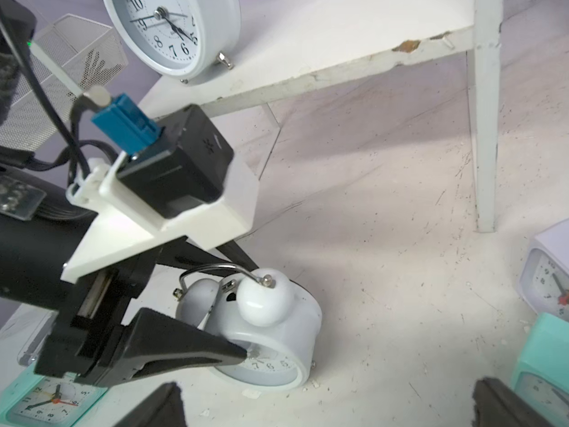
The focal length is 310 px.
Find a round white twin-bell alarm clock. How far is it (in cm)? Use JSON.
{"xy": [257, 309], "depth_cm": 18.3}
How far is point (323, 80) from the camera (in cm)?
18.5
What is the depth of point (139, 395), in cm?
29.8
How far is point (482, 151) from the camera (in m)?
0.197
